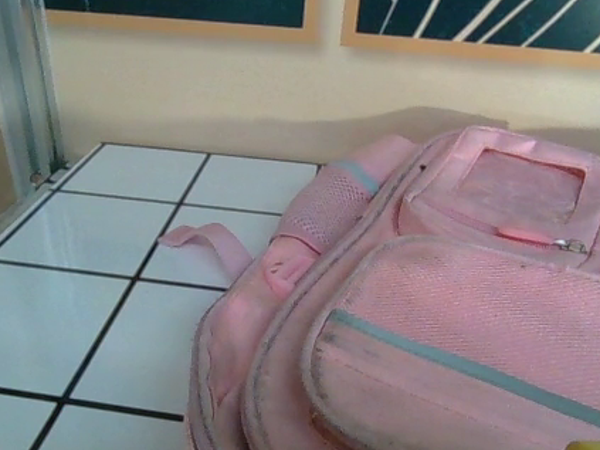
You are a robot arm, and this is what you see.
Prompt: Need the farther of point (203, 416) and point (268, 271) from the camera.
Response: Point (268, 271)

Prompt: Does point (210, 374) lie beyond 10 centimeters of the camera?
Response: Yes

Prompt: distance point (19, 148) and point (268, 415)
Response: 39.9 centimeters

